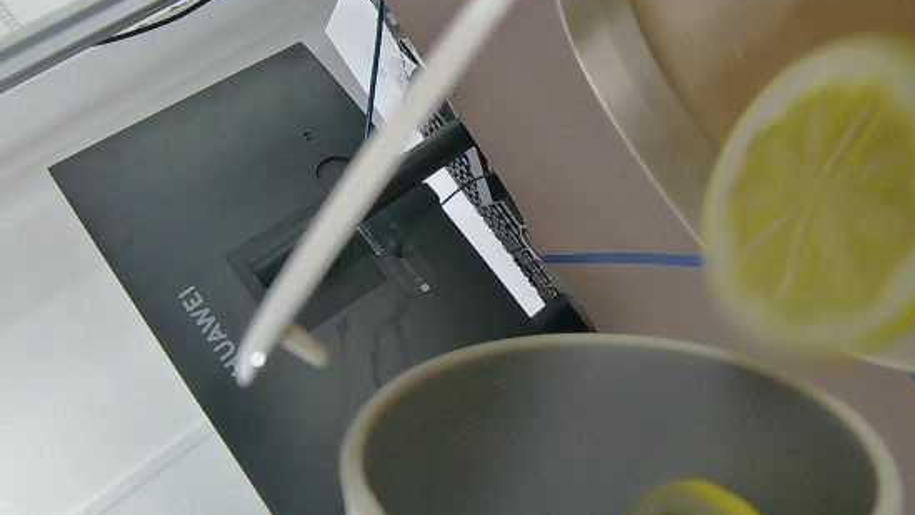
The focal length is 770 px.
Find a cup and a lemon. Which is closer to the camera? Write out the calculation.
Cup: at (497, 467), depth ≈ 15.4 cm
Lemon: at (845, 199), depth ≈ 17.8 cm
Compare the depths: 15.4 < 17.8
Closer: cup
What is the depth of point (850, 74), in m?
0.182
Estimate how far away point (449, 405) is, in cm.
14.9
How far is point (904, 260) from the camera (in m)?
0.165
